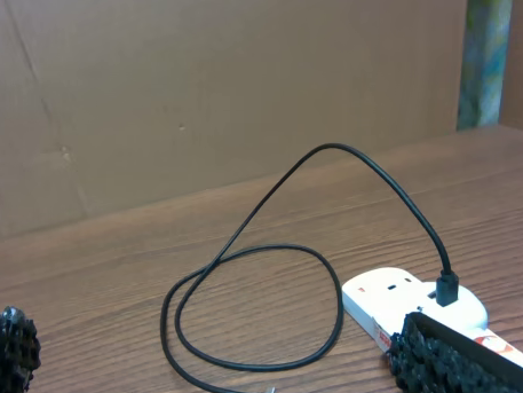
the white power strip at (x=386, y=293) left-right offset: 5 in right
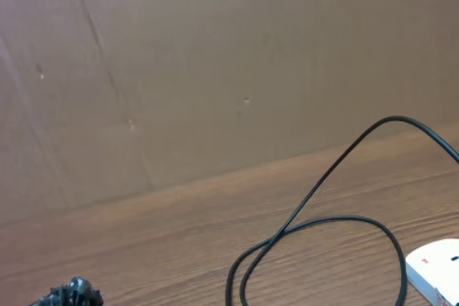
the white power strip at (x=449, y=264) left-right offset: 5 in right
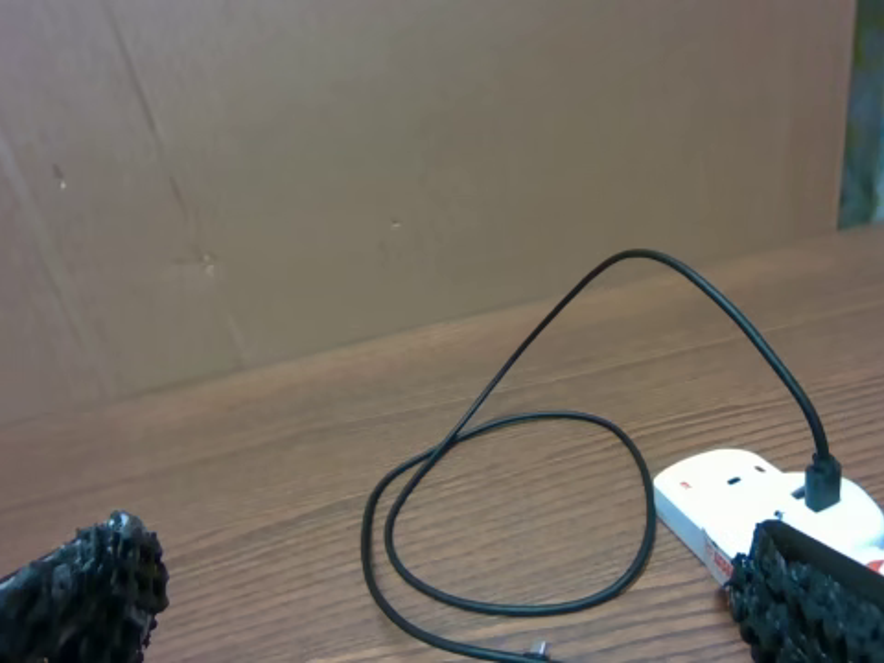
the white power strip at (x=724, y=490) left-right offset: 5 in right
